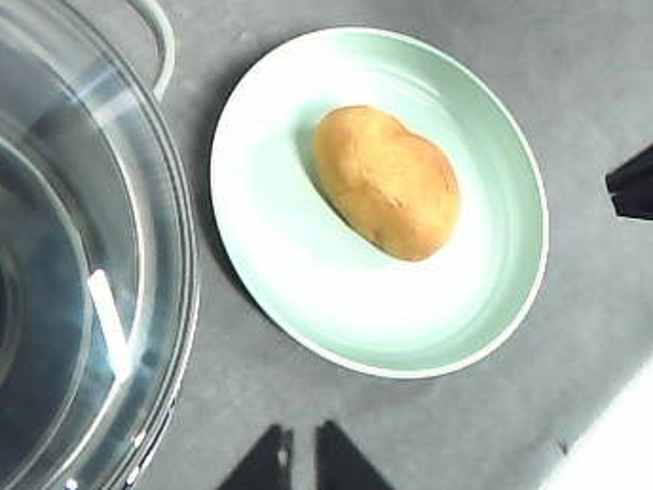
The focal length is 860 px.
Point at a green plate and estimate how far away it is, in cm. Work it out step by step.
Position in the image: (274, 253)
Endpoints: (249, 72), (509, 333)
Span in the image = sqrt((509 - 249)^2 + (333 - 72)^2) = 368 px
Physical span ≈ 20.2 cm
Depth = focal length * physical span / span in the image = 860 * 20.2 / 368 = 47.2 cm
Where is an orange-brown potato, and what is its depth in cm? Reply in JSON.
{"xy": [386, 181], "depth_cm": 44.9}
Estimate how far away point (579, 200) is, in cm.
55.2
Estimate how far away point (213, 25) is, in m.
0.499
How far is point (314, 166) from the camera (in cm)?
49.3
